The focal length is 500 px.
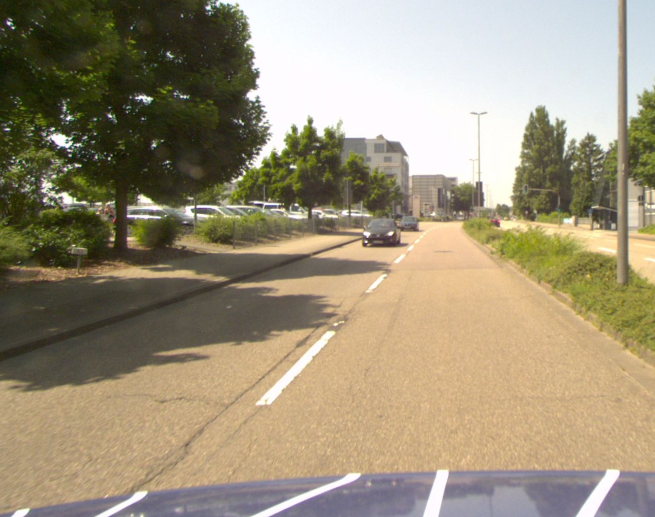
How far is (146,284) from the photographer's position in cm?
1269

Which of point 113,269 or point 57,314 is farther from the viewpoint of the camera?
point 113,269

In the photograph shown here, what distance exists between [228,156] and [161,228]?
15.9 ft

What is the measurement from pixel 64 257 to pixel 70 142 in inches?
161

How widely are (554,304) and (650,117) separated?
4344 centimetres

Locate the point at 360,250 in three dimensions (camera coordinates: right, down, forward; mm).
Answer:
(1720, -372, 23210)

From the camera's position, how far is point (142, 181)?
15.7 m

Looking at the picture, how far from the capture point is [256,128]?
16.4 metres

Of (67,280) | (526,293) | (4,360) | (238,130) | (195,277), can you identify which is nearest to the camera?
(4,360)

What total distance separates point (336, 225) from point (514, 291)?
28939 mm

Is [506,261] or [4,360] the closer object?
[4,360]

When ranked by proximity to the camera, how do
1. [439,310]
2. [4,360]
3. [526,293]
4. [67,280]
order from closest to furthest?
1. [4,360]
2. [439,310]
3. [526,293]
4. [67,280]

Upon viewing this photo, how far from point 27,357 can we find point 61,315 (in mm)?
2517

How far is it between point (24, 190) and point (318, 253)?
30.7ft

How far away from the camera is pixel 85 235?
50.9 feet

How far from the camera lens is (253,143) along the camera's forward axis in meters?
15.9

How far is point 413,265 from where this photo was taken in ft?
51.9

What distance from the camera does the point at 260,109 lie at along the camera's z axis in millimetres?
15082

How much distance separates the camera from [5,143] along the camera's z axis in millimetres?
8728

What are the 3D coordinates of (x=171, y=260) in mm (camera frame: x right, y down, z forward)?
(-4524, 11, 17267)

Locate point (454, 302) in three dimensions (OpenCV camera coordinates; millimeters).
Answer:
(2470, 849, 9320)

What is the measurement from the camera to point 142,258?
55.2 feet

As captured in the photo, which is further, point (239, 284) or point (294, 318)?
point (239, 284)
